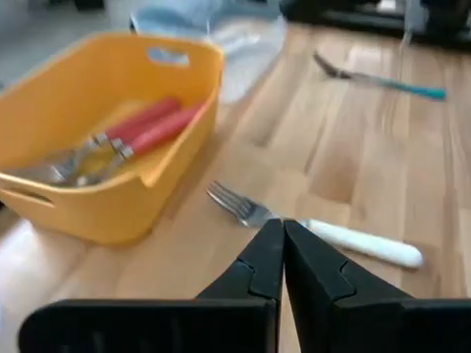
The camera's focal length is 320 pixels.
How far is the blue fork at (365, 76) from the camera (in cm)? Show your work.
True size ≈ 17.1 cm
Edge pixels: (316, 62), (444, 99)
Apparent size = sqrt((444 - 316)^2 + (99 - 62)^2) = 133 px
Distance from the camera = focal length * true size / apparent size = 320 * 17.1 / 133 = 41.1 cm
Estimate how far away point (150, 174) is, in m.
0.293
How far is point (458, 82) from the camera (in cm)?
41.9
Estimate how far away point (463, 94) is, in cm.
39.8
